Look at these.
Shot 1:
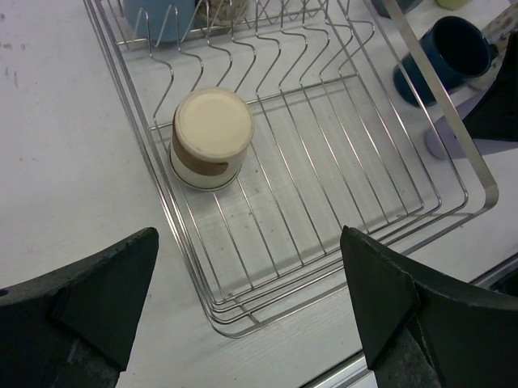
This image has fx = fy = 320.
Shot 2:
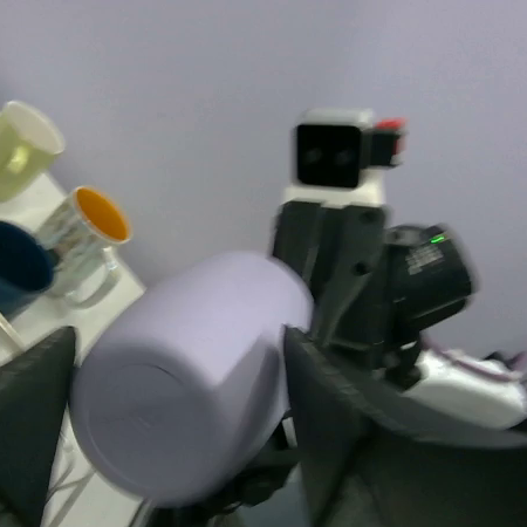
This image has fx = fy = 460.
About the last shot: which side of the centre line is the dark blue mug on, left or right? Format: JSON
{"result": "left"}
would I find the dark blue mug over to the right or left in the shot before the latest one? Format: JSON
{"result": "right"}
